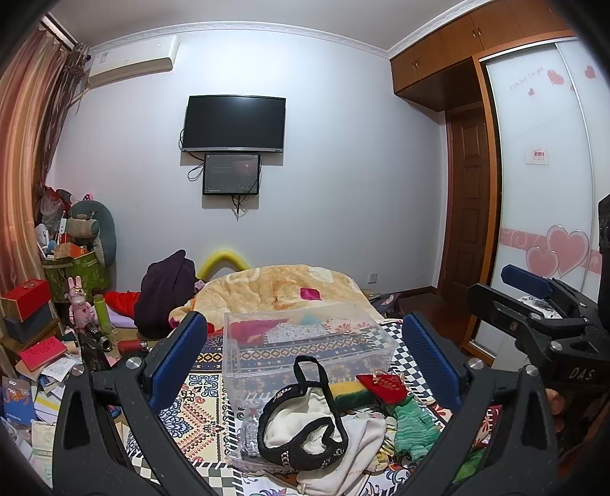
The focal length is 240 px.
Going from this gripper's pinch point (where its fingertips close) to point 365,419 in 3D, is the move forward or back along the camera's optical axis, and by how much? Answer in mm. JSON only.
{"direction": "forward", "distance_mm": 83}

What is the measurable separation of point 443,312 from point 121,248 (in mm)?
2867

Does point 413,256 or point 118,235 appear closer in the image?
point 118,235

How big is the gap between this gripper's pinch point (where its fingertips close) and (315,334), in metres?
0.354

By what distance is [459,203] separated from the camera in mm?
1980

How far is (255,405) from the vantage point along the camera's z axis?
273 millimetres

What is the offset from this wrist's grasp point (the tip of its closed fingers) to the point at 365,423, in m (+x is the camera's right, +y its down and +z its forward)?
(0.070, 0.170, 0.076)

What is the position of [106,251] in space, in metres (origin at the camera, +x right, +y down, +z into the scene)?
(-1.415, 0.039, 1.217)

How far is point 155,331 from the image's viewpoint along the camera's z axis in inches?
29.56

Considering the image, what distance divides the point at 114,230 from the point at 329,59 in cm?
225.7

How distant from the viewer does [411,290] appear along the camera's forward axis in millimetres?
2290

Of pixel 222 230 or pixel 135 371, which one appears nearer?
pixel 135 371

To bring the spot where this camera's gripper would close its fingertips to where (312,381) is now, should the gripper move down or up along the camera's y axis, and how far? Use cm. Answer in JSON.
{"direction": "down", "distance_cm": 13.7}

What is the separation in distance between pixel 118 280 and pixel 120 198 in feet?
2.127

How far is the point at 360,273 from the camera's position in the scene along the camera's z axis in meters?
2.048

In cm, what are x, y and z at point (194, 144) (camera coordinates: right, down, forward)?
(-77.4, -71.1, 139.0)

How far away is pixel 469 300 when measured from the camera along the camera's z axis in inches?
4.33

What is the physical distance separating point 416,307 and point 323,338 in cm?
193.5

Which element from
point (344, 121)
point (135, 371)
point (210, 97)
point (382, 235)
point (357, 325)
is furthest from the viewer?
point (382, 235)

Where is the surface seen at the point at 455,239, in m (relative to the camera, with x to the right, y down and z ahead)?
(1.542, -0.066, 2.058)

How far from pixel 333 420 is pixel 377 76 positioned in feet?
8.152

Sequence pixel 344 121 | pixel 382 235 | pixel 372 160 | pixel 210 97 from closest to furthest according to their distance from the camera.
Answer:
pixel 210 97 < pixel 344 121 < pixel 372 160 < pixel 382 235

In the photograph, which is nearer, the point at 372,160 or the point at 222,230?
the point at 222,230

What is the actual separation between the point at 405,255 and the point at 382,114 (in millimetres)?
1376

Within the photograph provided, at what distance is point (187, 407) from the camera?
247 mm

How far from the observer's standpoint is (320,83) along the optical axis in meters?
1.619

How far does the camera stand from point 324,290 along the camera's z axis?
992mm
